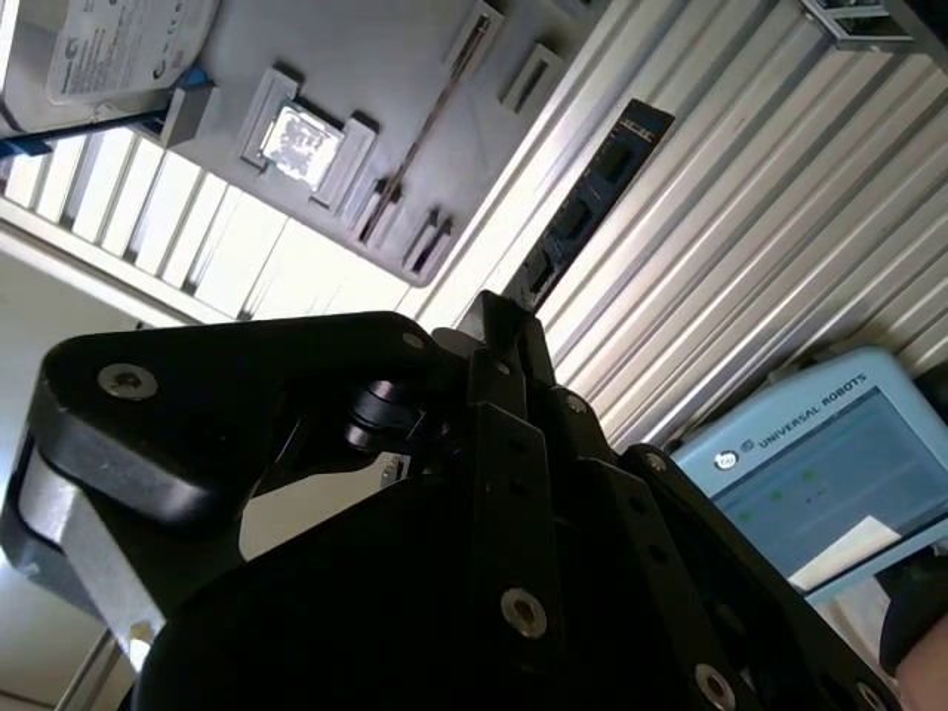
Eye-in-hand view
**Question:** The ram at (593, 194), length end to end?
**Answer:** 5.6 cm

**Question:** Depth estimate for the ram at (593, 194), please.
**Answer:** 14.4 cm

